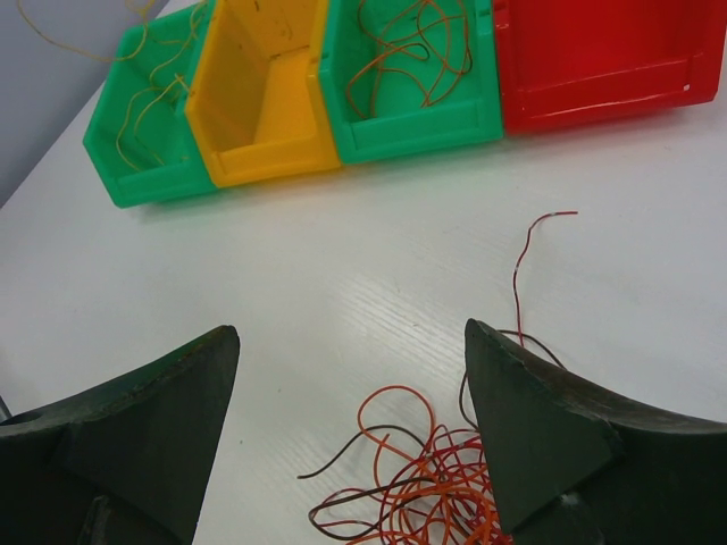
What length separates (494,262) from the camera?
0.983 ft

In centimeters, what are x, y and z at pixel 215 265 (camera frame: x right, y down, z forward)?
(-13.1, -0.9, 39.2)

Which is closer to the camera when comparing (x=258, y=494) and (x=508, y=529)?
(x=508, y=529)

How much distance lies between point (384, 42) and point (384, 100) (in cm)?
6.5

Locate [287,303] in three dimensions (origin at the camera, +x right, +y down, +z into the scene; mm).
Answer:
(-60, 22, 349)

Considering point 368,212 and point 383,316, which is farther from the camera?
point 368,212

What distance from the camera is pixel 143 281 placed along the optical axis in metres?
0.418

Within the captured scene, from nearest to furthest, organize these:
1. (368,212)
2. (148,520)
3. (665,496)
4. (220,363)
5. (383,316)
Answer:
(665,496) < (148,520) < (220,363) < (383,316) < (368,212)

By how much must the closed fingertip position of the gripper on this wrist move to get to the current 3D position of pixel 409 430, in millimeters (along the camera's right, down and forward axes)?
(33, 77, 129)

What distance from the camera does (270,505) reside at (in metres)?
0.293

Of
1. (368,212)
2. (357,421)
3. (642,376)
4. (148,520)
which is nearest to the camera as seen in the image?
(148,520)

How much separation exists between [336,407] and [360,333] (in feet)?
0.172

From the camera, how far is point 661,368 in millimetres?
241

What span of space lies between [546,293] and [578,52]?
191 millimetres

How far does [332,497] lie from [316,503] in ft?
0.038

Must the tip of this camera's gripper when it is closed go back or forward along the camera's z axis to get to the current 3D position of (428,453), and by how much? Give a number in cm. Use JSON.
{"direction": "forward", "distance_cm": 11.6}

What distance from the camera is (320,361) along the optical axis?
12.56 inches

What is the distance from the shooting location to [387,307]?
0.317m

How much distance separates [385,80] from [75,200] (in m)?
0.382

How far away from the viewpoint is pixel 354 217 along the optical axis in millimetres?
356

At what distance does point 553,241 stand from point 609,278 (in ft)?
0.134

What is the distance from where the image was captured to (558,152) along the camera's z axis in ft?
1.025

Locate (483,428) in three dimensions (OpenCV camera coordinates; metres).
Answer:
(0.034, 0.044, 0.128)

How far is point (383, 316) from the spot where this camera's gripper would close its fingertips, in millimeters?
167

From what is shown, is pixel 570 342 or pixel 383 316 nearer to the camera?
pixel 570 342

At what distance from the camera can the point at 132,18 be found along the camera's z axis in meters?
0.611

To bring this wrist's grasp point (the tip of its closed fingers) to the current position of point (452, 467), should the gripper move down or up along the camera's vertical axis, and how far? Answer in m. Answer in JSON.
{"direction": "down", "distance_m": 0.091}
